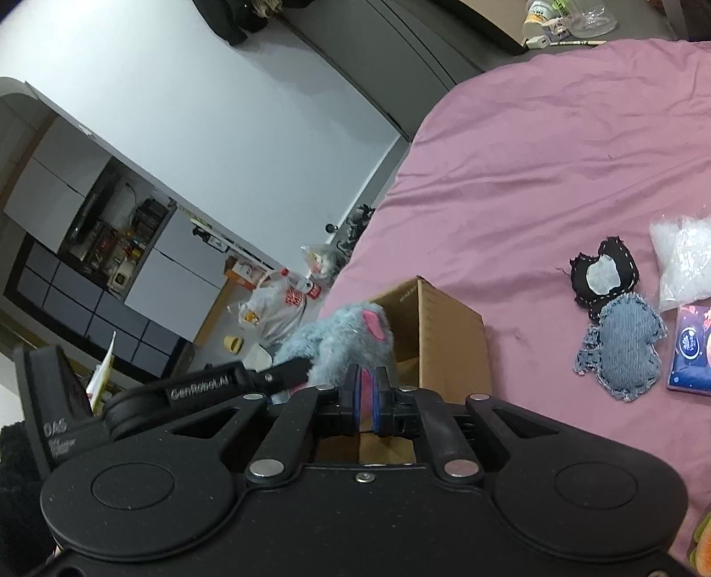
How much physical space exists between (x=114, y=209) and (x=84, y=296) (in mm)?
796

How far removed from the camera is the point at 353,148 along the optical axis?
57.89 inches

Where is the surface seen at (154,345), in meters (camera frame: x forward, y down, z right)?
(2.529, 0.463, -1.898)

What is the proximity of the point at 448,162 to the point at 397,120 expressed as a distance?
129.0 cm

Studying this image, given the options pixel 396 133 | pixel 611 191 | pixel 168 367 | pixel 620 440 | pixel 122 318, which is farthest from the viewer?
pixel 168 367

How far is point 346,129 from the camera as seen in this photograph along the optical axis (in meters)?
1.427

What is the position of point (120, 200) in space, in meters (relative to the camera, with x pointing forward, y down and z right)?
(2.153, -0.782, -2.069)

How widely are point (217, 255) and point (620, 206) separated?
8.127 feet

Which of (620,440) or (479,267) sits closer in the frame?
(620,440)

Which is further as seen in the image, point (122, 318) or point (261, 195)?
point (122, 318)

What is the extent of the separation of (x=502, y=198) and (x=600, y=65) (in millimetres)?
275

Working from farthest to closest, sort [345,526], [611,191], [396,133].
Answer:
1. [396,133]
2. [611,191]
3. [345,526]

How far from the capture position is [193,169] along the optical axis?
110.6 centimetres

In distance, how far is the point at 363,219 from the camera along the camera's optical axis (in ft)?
4.217

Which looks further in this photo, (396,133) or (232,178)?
(396,133)

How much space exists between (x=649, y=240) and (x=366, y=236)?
38.9 centimetres

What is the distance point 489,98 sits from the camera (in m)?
0.434

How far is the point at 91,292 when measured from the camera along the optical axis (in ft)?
6.956

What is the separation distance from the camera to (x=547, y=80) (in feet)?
1.159

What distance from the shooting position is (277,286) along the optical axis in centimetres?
144.2

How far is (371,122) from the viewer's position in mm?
1492

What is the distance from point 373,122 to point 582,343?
5.156 feet

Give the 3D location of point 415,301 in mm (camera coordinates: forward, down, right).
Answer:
(246, 6, 37)
